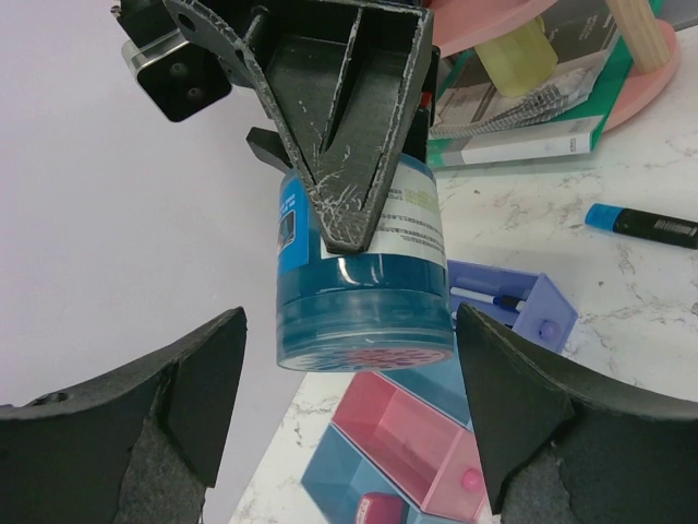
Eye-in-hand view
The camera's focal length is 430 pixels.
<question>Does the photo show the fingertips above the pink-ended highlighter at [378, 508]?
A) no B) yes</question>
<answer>B</answer>
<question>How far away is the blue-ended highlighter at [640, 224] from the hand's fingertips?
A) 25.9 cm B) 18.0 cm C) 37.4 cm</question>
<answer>C</answer>
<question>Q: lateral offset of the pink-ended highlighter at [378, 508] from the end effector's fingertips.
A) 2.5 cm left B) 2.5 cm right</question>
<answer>B</answer>
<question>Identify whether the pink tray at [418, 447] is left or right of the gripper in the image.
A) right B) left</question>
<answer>A</answer>
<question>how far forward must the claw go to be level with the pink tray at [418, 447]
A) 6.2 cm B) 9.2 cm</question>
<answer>A</answer>
